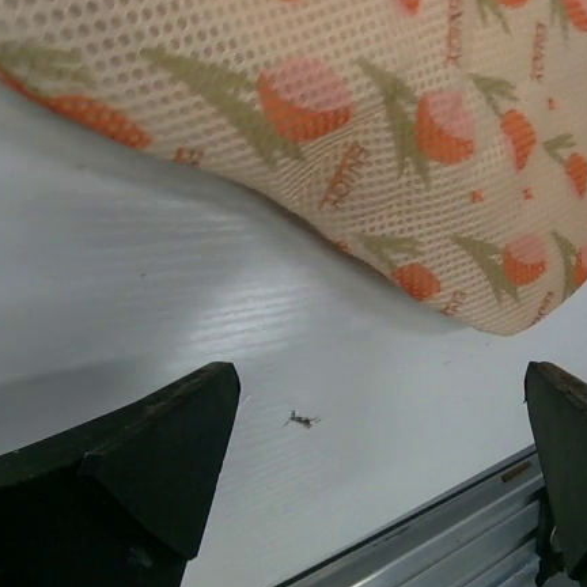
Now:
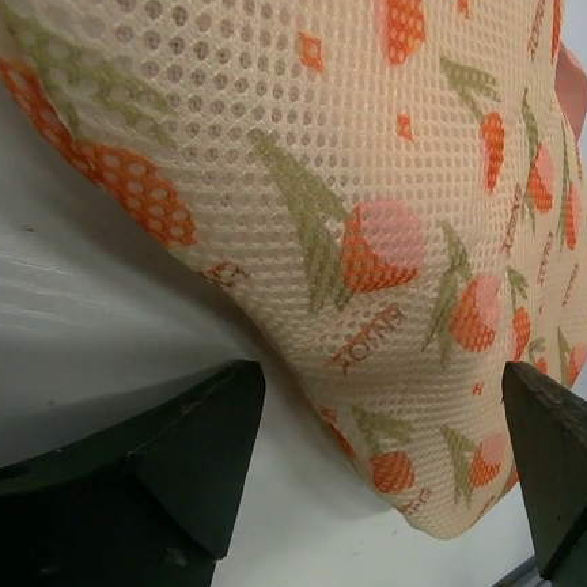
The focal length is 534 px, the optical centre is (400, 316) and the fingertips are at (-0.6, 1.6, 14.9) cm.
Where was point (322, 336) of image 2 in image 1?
[307, 184]
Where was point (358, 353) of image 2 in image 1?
[341, 191]
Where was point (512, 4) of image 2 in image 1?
out of view
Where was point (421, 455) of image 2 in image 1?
[440, 264]
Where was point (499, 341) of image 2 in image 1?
[486, 149]
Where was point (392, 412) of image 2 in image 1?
[394, 232]
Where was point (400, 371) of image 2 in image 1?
[386, 197]
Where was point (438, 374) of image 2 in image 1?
[424, 191]
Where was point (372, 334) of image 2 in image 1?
[346, 172]
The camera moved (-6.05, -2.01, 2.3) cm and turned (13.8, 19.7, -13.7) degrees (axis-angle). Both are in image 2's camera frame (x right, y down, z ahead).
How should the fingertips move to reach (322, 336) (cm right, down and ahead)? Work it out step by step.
Match in image 1: (307, 184)
Lens distortion: small
Without the rotation = (307, 184) rotated by (-13.8, -19.7, 13.7) degrees = (129, 265)
Parallax in x = 129 − 322 = -193 px
Pixels from centre = 129 − 400 = -271 px
Depth = (focal length × move right − pixels from centre × move ahead) ÷ parallax = (534 × (-6.05) − (-271) × 2.3) ÷ (-193) = (-3230.7 − (-623.3)) ÷ (-193) = -2607.4 ÷ (-193) = 13.5 cm
Right of the camera = (x − centre x) × depth ÷ focal length = (322 − 400) × 13.5 ÷ 534 = -2.0 cm
Down from the camera = (y − centre y) × depth ÷ focal length = (336 − 316) × 13.5 ÷ 534 = 0.5 cm
From the fingertips = (right, down, depth) − fingertips = (-2.0, 0.5, 13.5) − (-0.6, 1.6, 14.9) = (-1.4, -1.1, -1.4) cm
Is that point where the fingertips would close? no
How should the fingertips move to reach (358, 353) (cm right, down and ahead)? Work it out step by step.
Match in image 1: (341, 191)
Lens distortion: small
Without the rotation = (341, 191) rotated by (-13.8, -19.7, 13.7) degrees = (165, 282)
Parallax in x = 165 − 358 = -193 px
Pixels from centre = 165 − 400 = -235 px
Depth = (focal length × move right − pixels from centre × move ahead) ÷ parallax = (534 × (-6.05) − (-235) × 2.3) ÷ (-193) = (-3230.7 − (-540.5)) ÷ (-193) = -2690.2 ÷ (-193) = 13.9 cm
Right of the camera = (x − centre x) × depth ÷ focal length = (358 − 400) × 13.9 ÷ 534 = -1.1 cm
Down from the camera = (y − centre y) × depth ÷ focal length = (353 − 316) × 13.9 ÷ 534 = 1.0 cm
From the fingertips = (right, down, depth) − fingertips = (-1.1, 1.0, 13.9) − (-0.6, 1.6, 14.9) = (-0.5, -0.6, -1.0) cm
Is that point where the fingertips would close? maybe
